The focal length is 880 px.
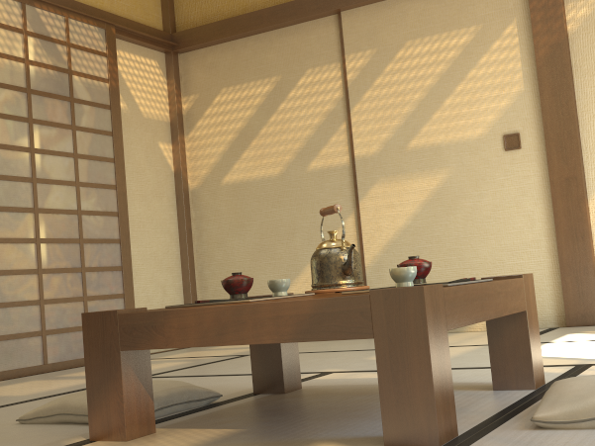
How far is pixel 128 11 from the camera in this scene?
6.29 meters

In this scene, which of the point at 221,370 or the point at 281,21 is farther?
the point at 281,21

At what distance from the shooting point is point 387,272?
19.1 ft

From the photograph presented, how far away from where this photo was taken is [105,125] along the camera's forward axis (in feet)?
18.9

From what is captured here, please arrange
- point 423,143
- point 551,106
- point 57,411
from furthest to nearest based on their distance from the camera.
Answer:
point 423,143
point 551,106
point 57,411

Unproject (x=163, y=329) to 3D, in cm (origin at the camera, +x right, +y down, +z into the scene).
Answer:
(-35, 28, 228)

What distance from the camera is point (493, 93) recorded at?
5524mm

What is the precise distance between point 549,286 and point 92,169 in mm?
2938

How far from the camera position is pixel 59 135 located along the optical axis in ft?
17.6

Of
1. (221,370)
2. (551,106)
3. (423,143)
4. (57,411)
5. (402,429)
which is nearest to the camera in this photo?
(402,429)

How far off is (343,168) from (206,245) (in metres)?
1.25

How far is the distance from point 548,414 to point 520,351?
27.2 inches

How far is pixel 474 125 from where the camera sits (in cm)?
557

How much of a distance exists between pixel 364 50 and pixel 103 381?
13.2 ft

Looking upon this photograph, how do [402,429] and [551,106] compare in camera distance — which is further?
[551,106]

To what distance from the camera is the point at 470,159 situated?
18.3ft

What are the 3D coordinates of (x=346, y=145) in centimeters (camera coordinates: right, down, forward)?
(33, -53, 602)

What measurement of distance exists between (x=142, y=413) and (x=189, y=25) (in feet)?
15.4

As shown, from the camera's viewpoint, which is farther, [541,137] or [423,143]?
[423,143]

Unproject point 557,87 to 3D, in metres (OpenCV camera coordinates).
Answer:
(1.54, -0.80, 5.26)

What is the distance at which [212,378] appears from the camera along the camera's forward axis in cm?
388

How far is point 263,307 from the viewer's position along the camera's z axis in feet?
7.02

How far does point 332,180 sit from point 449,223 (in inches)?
35.4
